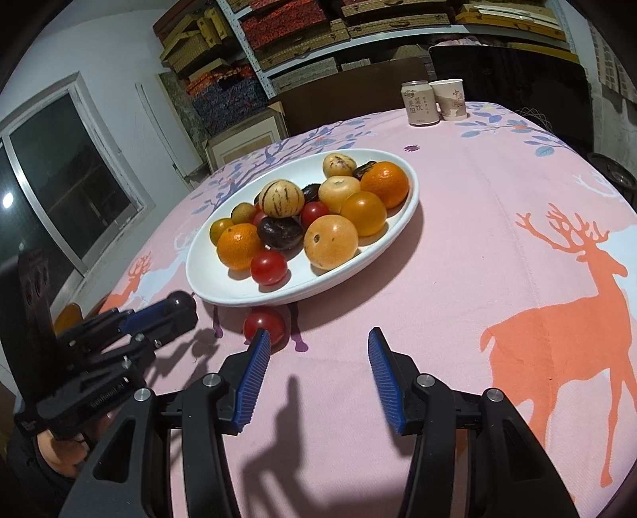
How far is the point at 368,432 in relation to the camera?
109 mm

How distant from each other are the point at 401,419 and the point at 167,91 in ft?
6.473

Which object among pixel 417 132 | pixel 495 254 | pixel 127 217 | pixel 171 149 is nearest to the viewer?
pixel 495 254

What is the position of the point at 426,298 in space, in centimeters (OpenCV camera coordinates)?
(7.1, 1.8, 15.3)

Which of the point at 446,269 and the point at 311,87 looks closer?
the point at 446,269

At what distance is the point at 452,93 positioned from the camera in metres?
0.320

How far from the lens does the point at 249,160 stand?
0.612m

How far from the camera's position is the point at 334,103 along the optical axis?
3.606ft

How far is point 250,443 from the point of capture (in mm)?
123

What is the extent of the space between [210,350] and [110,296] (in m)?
0.367

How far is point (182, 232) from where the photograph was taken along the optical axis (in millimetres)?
413

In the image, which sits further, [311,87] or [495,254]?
[311,87]

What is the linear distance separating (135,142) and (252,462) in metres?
1.673

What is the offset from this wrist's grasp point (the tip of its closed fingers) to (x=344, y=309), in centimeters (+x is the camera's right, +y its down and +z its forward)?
(1.6, -1.0, 4.3)

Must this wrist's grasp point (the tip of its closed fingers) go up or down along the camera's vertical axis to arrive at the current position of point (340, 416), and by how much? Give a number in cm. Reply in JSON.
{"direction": "down", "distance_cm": 4.5}

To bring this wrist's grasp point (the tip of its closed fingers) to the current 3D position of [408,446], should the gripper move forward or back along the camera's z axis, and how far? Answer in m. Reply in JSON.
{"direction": "back", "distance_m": 0.034}

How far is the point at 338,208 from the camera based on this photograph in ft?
0.728

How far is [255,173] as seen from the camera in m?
0.480

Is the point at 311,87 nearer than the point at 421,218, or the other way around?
the point at 421,218

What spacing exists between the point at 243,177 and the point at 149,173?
116.6cm

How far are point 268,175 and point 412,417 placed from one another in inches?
13.71

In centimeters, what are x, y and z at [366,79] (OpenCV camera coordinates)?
(23.5, -99.1, 96.4)

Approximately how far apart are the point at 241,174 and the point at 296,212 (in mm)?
385

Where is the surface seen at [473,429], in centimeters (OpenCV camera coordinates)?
(5.4, 5.6, 6.1)

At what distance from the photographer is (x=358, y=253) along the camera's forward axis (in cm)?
19.4

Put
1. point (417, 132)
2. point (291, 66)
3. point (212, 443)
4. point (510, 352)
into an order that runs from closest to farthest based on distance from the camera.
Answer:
point (212, 443) → point (510, 352) → point (417, 132) → point (291, 66)

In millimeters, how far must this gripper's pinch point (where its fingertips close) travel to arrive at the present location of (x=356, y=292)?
60
